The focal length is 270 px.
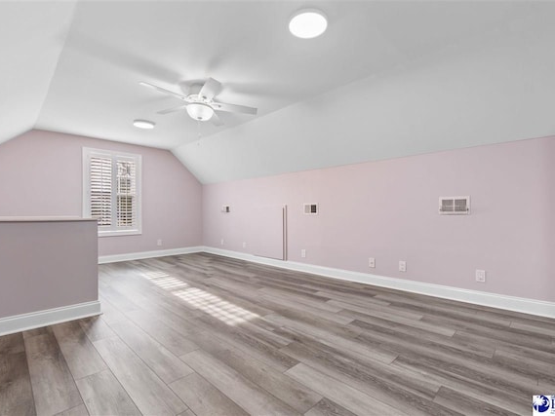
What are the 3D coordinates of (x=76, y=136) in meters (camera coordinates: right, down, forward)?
(-3.95, -1.40, 5.38)

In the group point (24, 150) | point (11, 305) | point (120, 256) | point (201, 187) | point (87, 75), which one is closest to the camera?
point (11, 305)

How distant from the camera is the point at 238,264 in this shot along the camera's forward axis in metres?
5.45

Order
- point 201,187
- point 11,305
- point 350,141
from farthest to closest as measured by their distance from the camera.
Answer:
point 201,187 > point 350,141 > point 11,305

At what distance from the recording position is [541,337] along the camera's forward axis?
2.24m

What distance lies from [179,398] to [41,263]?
2100 millimetres

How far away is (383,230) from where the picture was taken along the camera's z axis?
386cm

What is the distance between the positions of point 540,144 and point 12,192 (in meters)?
7.54

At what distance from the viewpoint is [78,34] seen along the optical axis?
7.37 ft

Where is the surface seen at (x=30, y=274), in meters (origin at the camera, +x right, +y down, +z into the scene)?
(-2.32, 0.62, 2.57)

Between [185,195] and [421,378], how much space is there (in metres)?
6.41

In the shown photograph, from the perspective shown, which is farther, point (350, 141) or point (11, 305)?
point (350, 141)

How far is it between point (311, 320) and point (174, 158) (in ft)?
18.2

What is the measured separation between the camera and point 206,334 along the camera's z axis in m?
2.37

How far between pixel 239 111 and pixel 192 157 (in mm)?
3581

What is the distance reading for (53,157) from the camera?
16.8 feet

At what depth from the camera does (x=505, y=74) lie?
7.95 ft

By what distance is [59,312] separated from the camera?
268 cm

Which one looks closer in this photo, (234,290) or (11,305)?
(11,305)

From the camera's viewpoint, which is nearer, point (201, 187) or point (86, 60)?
point (86, 60)

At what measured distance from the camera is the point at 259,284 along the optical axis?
13.0ft

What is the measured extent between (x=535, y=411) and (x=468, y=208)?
7.27 ft

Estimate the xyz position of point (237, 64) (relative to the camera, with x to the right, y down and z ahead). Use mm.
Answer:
(-397, -1434, 2700)
